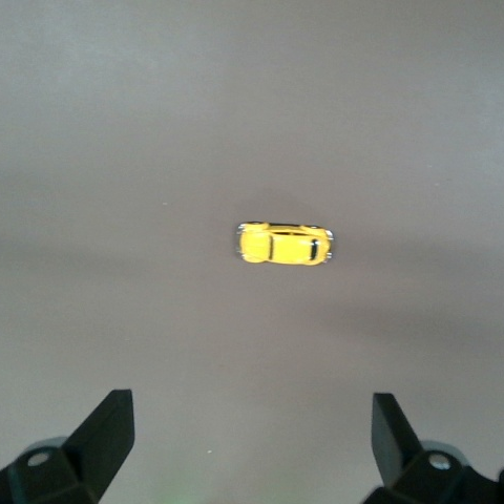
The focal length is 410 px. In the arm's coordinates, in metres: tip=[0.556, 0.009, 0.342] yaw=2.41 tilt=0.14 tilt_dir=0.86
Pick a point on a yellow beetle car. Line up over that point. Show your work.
Yellow beetle car: at (265, 242)
Spot straight below the gripper: (270, 237)
Offset right in the picture ≈ -0.006 m
Offset up in the picture ≈ -0.005 m
Picture right, in the arm's axes = (cos(yaw), sin(yaw)) = (cos(2.41), sin(2.41)) = (-0.744, 0.668)
Picture up, in the arm's axes = (-sin(yaw), cos(yaw)) = (-0.668, -0.744)
Move = offset right * picture right + offset up * picture up = -0.006 * (-0.744, 0.668) + (-0.005) * (-0.668, -0.744) = (0.008, 0.000) m
Goal = tip + move = (0.556, 0.009) + (0.008, 0.000) = (0.564, 0.009) m
Distance to move = sqrt(0.008^2 + 0.000^2) = 0.008 m
Lined up to begin with (within 0.02 m)? 0.008 < 0.02, so yes
